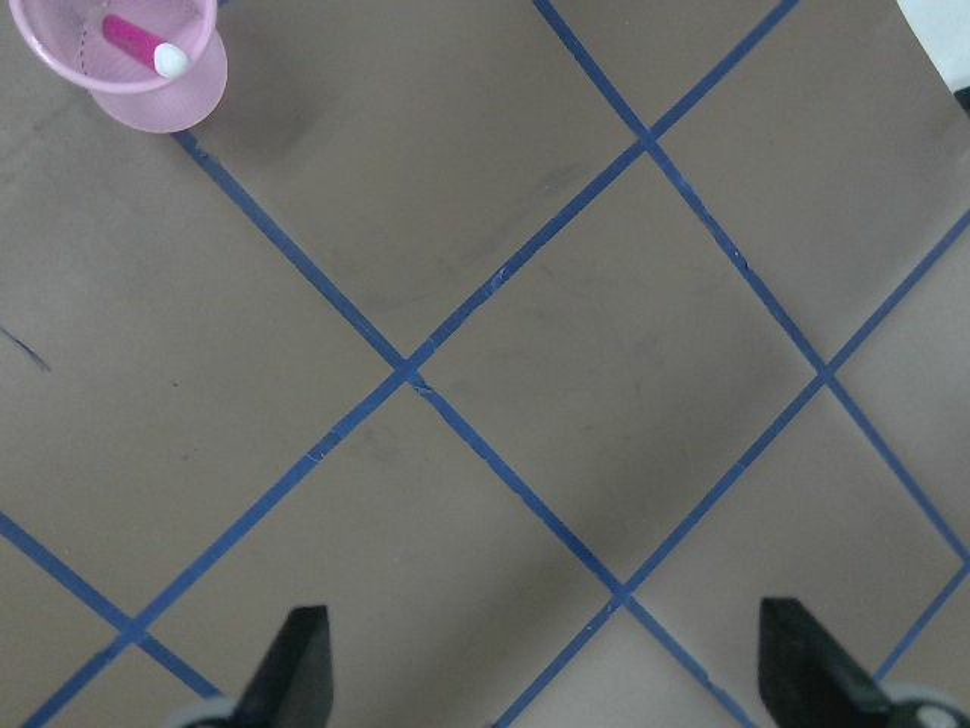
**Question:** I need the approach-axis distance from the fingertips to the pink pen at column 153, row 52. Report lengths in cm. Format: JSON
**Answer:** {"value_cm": 18.7}

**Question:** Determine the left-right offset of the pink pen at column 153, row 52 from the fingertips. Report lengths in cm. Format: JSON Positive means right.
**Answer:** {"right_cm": -16.8}

